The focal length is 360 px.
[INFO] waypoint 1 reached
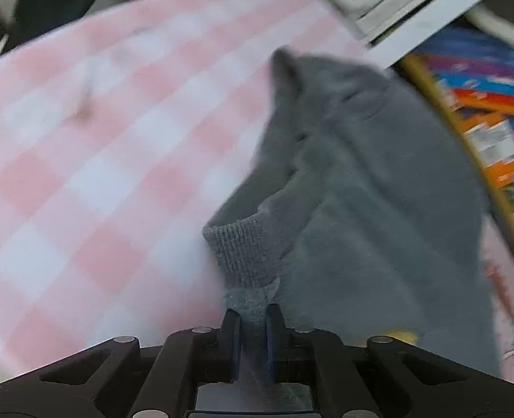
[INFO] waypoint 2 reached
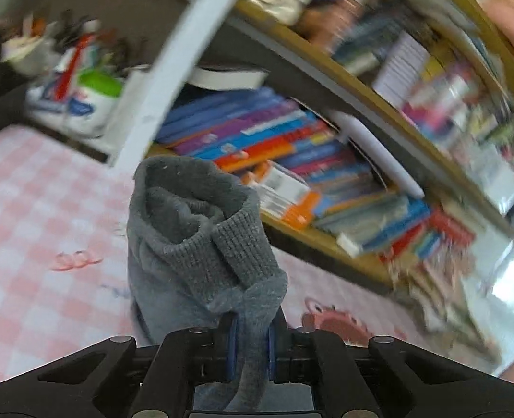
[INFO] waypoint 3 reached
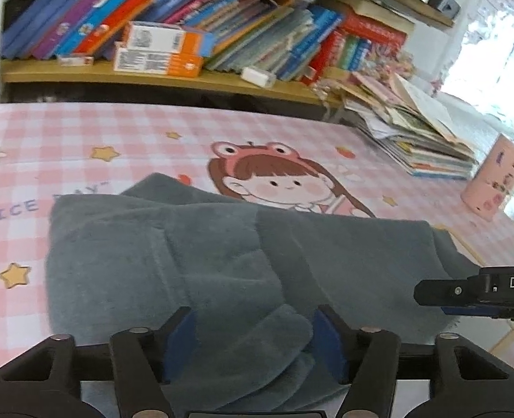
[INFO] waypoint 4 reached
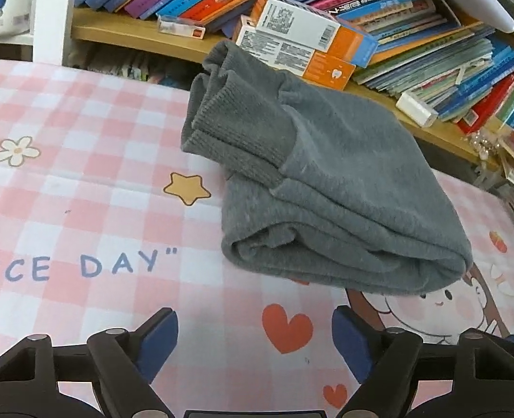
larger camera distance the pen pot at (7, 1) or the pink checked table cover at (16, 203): pen pot
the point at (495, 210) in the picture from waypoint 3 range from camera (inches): 23.5
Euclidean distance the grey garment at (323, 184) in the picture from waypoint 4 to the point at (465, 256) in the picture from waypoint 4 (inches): 5.2
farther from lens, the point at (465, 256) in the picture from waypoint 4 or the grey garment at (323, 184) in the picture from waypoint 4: point at (465, 256) in the picture from waypoint 4
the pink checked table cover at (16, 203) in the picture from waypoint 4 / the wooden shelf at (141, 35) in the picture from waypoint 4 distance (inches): 9.5
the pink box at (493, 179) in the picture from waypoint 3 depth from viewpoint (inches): 22.6
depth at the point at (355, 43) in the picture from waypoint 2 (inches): 23.3
